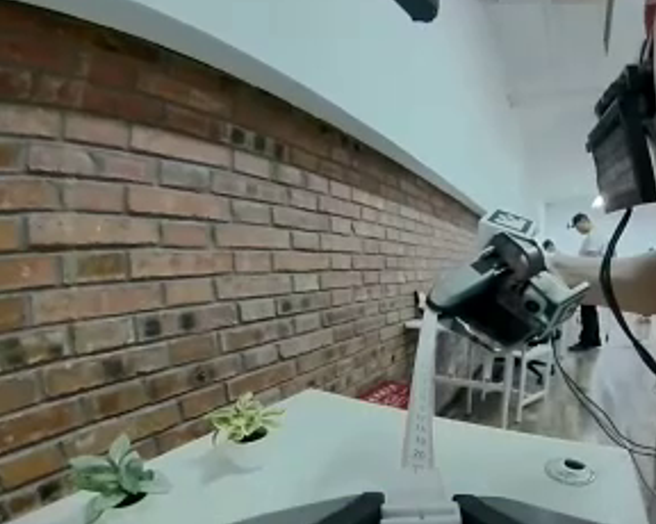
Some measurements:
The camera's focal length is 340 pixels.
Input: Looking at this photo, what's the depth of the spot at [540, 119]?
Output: 3.26 m.
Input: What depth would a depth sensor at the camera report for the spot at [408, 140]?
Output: 1.22 m.
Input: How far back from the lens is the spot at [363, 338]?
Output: 1.24 m.
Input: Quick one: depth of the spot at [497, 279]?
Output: 0.35 m.
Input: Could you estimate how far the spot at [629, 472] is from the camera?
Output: 0.27 m.
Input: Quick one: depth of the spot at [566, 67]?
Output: 2.60 m.
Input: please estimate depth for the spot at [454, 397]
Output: 2.18 m.
